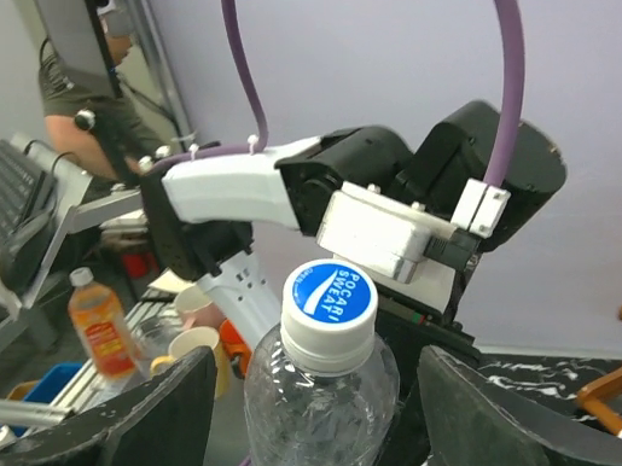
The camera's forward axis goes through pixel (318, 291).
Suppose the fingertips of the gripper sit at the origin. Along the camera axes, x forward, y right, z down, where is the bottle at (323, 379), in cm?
(0.4, 0.3, 0.9)

